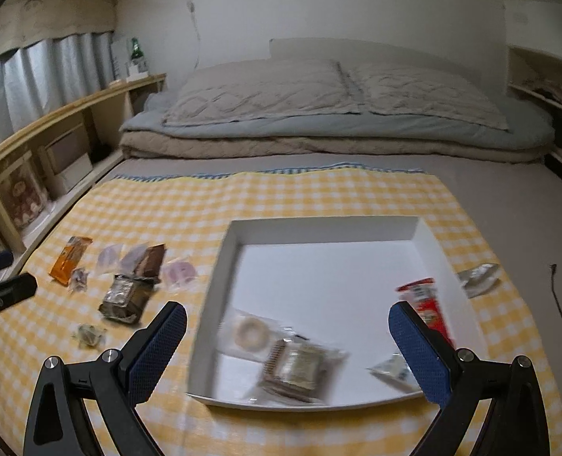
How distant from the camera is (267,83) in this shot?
0.77 metres

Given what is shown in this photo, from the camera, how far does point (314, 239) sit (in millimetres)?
381

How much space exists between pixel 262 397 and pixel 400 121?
0.81 meters

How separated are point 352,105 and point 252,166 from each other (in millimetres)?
398

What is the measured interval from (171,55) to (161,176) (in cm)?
79.8

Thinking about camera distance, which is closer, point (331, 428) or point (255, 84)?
point (331, 428)

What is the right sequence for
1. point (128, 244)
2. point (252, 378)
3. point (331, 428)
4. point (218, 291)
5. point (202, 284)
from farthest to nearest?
point (128, 244), point (202, 284), point (218, 291), point (252, 378), point (331, 428)

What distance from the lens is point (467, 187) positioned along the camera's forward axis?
51.8 centimetres

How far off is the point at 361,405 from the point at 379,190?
0.42 metres

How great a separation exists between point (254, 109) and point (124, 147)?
20.26 inches

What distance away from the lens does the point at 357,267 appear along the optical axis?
0.34m

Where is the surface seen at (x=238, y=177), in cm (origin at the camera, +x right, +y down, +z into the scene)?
(-9.9, -11.8, 55.6)

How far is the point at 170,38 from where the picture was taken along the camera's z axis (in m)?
0.85

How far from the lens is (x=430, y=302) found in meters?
0.24

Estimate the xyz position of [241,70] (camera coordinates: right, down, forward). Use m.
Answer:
(-0.159, -0.626, 0.820)

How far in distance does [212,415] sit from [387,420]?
179mm

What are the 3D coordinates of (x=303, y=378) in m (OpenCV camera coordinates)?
(0.020, 0.139, 0.194)

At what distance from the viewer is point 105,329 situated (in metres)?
0.27

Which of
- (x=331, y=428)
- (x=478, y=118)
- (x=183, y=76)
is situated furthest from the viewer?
(x=183, y=76)

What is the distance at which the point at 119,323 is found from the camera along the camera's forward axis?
0.28m

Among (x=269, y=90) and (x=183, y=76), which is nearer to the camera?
(x=269, y=90)

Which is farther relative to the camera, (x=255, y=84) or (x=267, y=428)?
(x=255, y=84)

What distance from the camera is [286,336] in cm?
26.2
